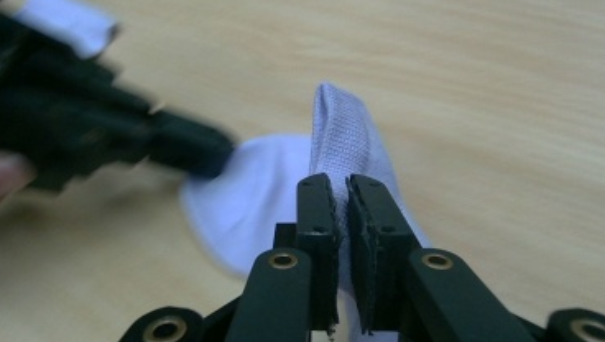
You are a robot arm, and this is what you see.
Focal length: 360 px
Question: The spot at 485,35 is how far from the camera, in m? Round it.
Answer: It's roughly 0.23 m from the lens.

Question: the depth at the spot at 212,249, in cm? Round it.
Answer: The depth is 17 cm.

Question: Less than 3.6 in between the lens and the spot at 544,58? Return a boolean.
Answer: False

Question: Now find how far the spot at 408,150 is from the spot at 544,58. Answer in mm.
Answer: 107 mm or so.

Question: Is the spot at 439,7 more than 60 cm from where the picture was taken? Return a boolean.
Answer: False

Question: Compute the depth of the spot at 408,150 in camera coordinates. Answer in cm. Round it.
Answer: Estimated at 18 cm.

